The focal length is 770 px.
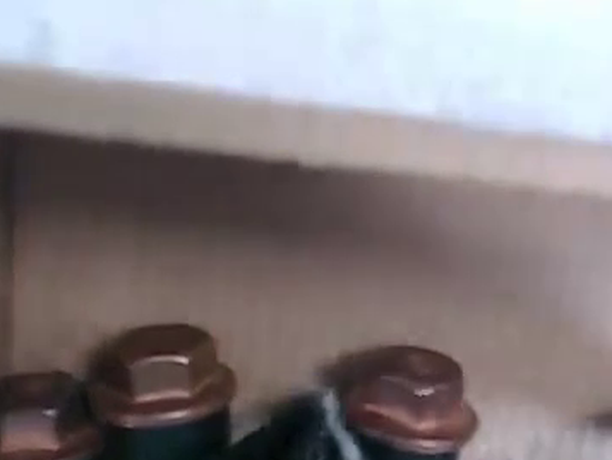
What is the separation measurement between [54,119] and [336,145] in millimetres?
25

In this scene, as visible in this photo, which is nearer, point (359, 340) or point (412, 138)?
point (412, 138)

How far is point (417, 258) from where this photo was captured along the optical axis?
0.407 feet

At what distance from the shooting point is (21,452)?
12.0 cm

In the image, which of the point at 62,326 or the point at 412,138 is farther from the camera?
the point at 62,326

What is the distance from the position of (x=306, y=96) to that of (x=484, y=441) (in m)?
0.06

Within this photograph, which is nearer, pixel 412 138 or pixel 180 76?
pixel 412 138

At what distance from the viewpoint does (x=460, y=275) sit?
0.12 m

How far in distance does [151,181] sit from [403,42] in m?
0.04

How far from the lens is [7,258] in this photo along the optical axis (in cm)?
13.3

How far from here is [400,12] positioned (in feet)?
0.38

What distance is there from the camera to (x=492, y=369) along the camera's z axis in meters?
0.12

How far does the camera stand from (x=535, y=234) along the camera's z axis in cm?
11.8

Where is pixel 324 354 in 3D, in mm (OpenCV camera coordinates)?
(3, 21, 128)

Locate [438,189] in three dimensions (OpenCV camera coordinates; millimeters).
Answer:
(21, -6, 122)

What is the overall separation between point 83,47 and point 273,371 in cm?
5.8

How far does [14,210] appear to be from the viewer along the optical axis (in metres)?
0.13
